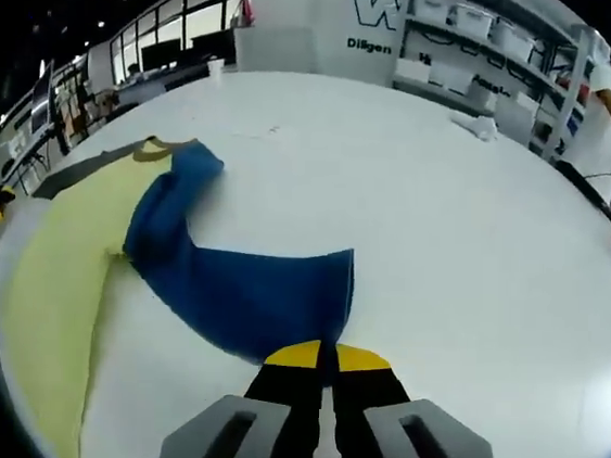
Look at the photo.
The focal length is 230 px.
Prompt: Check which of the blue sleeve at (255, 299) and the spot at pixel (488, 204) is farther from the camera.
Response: the spot at pixel (488, 204)

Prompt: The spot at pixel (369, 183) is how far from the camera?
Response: 240 millimeters

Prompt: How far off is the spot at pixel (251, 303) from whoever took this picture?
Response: 136 millimeters

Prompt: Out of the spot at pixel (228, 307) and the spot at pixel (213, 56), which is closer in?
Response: the spot at pixel (228, 307)

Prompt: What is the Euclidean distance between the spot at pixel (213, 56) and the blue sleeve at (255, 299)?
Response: 2769 millimeters

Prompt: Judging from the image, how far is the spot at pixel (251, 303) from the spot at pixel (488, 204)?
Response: 304 millimeters

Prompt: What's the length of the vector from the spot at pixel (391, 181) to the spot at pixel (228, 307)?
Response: 212 millimeters

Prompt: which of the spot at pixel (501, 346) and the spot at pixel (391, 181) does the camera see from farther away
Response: the spot at pixel (391, 181)

